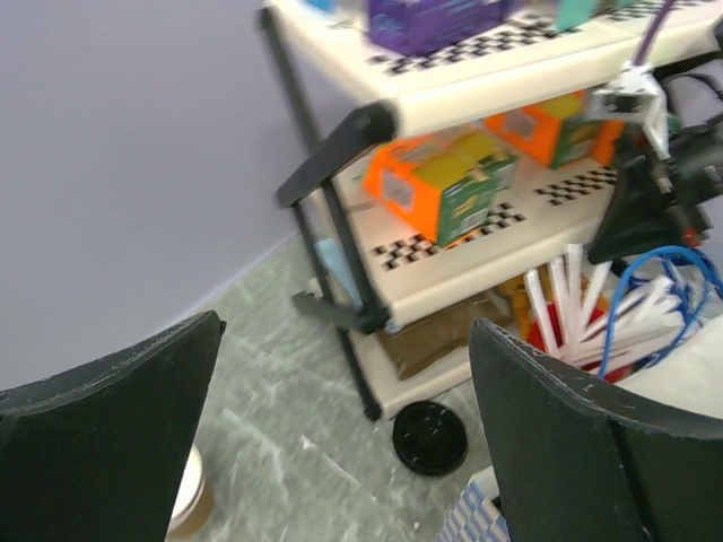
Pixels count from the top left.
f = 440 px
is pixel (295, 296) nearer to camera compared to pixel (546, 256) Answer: No
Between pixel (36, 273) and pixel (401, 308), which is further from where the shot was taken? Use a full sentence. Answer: From the camera's viewpoint, the farther of pixel (401, 308) and pixel (36, 273) is pixel (36, 273).
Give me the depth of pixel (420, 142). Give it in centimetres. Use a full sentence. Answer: The camera depth at pixel (420, 142) is 50.9cm.
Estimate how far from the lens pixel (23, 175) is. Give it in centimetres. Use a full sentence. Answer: The estimated depth of pixel (23, 175) from the camera is 44.3cm.
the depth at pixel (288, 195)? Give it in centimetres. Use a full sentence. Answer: From where the picture was taken, pixel (288, 195) is about 51.1cm away.
